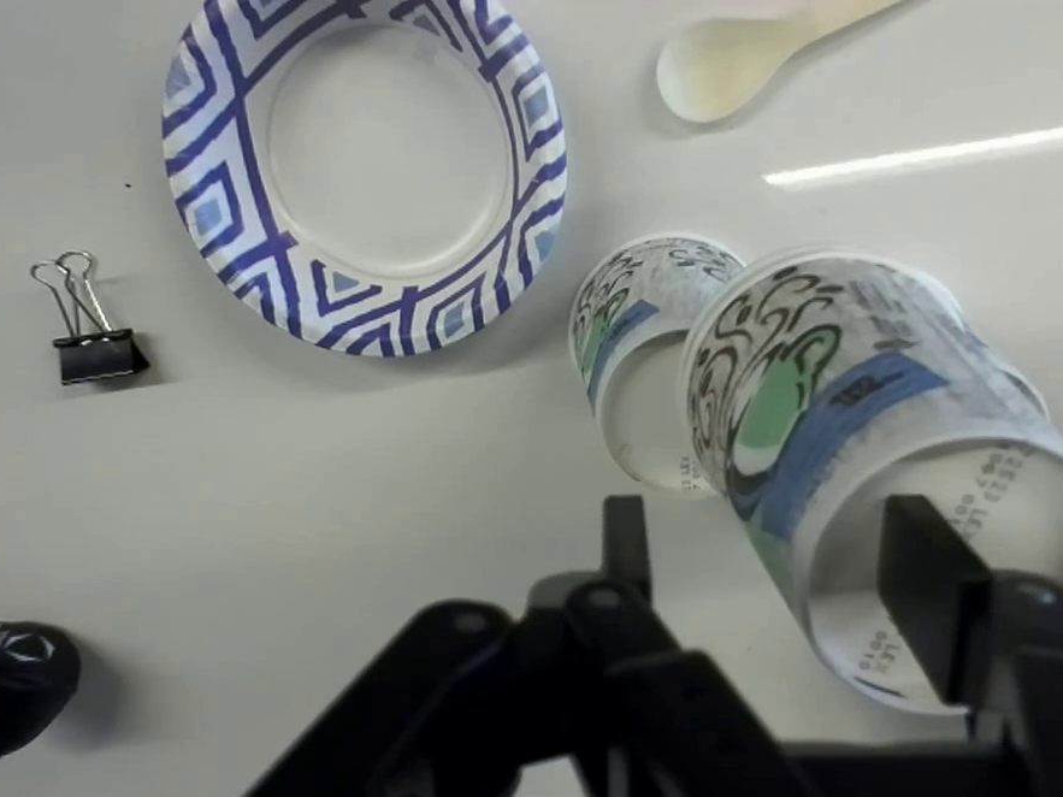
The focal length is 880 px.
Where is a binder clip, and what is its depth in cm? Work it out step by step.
Location: (98, 350)
Edge pixels: (69, 251), (106, 378)
Apparent span = √((106 − 69)² + (378 − 251)²) = 132 px
Physical span ≈ 5.7 cm
Depth = focal length × physical span / apparent span = 880 × 5.7 / 132 = 38.0 cm
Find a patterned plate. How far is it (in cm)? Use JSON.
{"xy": [370, 214], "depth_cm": 37.1}
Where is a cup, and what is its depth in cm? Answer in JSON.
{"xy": [654, 284], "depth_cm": 31.9}
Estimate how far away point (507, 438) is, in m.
0.41
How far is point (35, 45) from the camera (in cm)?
35.1
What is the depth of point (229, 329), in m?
0.39
